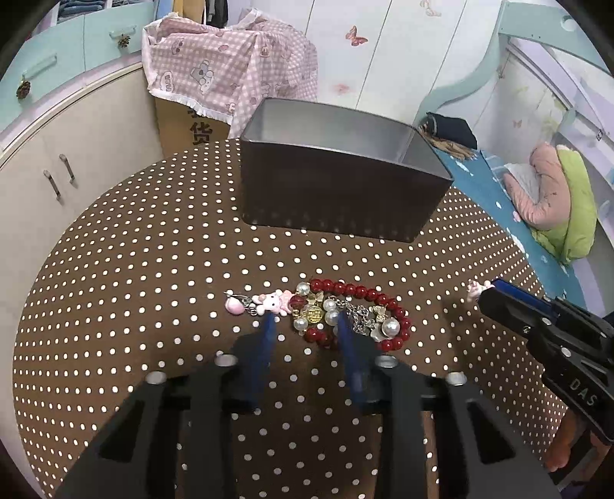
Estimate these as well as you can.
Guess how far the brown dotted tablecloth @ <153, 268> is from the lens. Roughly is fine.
0.14 meters
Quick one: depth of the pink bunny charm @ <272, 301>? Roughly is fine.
0.13 meters
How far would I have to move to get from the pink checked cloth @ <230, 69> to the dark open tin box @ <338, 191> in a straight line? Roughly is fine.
0.68 meters
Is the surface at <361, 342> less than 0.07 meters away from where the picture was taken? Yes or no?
No
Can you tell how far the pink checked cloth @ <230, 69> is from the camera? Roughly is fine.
0.51 meters
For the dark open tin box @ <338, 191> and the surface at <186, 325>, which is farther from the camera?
The dark open tin box @ <338, 191>
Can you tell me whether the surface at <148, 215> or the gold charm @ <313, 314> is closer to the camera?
The gold charm @ <313, 314>
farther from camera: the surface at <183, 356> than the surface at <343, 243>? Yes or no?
No
